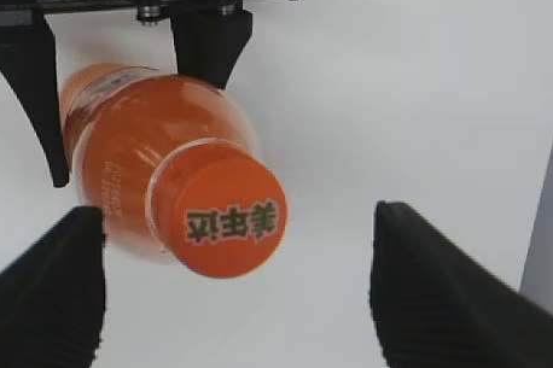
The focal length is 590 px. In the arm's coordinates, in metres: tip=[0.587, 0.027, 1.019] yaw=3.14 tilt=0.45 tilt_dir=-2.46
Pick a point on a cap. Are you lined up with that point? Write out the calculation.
Cap: at (220, 212)
Spot straight below the gripper: (220, 231)
Gap right in the picture: about 0.000 m
Gap up in the picture: about 0.004 m
Picture right, in the arm's axes = (cos(yaw), sin(yaw)) = (cos(3.14), sin(3.14)) = (-1.000, 0.002)
Picture up, in the arm's axes = (-sin(yaw), cos(yaw)) = (-0.002, -1.000)
Move = gap right * picture right + gap up * picture up = 0.000 * (-1.000, 0.002) + 0.004 * (-0.002, -1.000) = (0.000, -0.004) m
Target = tip + move = (0.587, 0.027) + (0.000, -0.004) = (0.587, 0.023) m
Distance to move = sqrt(0.000^2 + (-0.004)^2) = 0.004 m
Lined up (within 0.02 m)? 0.004 < 0.02, so yes
